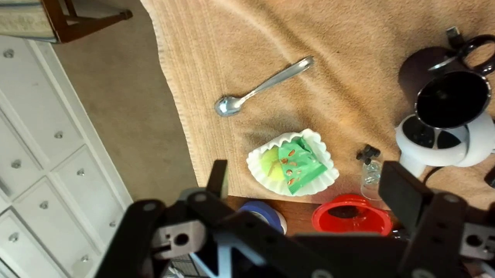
1. the green packet how wide
No need to be exact.
0.07 m
2. Length of the straight line joining the green packet at (305, 169) and the white controllers at (431, 156)?
A. 0.36 m
B. 0.68 m
C. 0.10 m
D. 0.19 m
D. 0.19 m
3. Need the closer of the white controllers and the spoon to the camera.
A. the spoon
B. the white controllers
B. the white controllers
